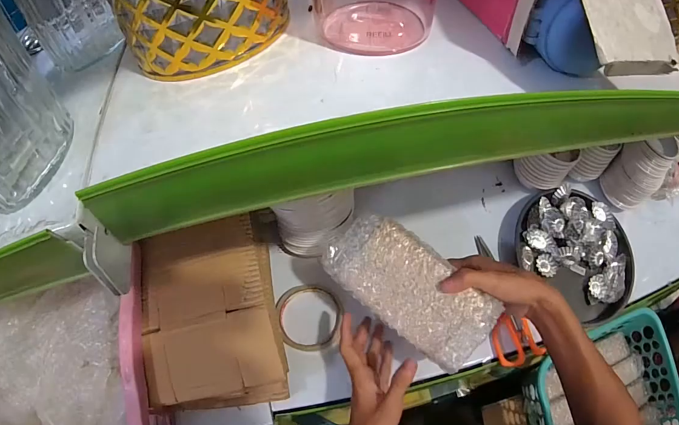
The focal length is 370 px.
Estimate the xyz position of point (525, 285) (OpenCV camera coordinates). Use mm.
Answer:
(186, 71, 334)

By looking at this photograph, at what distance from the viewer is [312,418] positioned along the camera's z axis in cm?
52.0

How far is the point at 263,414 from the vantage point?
0.413 meters

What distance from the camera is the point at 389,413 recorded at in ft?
1.042

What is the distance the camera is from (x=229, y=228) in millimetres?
402

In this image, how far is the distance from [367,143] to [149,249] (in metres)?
0.348

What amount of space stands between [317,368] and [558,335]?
290mm

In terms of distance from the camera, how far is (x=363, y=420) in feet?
1.068

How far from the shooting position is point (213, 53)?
0.551ft

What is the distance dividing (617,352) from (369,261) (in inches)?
22.86

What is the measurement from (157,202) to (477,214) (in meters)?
0.472

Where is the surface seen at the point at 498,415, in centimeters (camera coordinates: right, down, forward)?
(29.2, 37.1, 56.4)

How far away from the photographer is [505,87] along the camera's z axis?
0.164 metres

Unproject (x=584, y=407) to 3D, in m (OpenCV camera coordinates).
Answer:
(0.265, 0.207, 0.296)

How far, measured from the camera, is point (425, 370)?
0.433 meters

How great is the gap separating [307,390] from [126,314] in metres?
0.236

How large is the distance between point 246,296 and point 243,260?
0.041 m

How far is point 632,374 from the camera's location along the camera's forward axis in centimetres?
51.3
